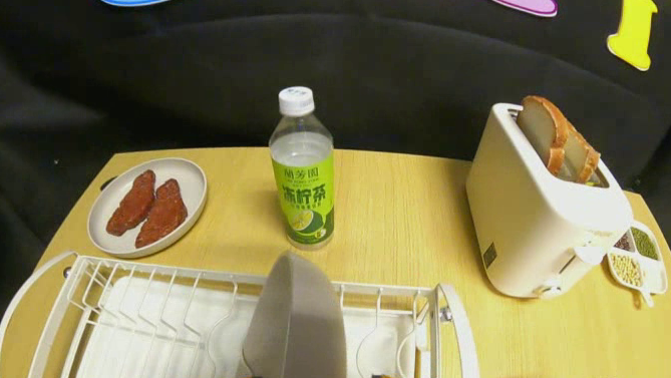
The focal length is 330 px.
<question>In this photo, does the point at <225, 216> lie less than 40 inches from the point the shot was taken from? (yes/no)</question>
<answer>yes</answer>
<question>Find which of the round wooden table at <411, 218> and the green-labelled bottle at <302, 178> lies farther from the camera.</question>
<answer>the round wooden table</answer>
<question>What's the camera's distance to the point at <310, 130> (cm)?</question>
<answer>approx. 29.5 centimetres</answer>
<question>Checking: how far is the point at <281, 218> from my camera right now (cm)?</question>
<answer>approx. 42.6 centimetres</answer>
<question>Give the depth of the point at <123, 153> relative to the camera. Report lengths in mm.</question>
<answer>approx. 597 millimetres</answer>
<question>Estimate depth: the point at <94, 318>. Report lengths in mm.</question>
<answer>approx. 298 millimetres</answer>
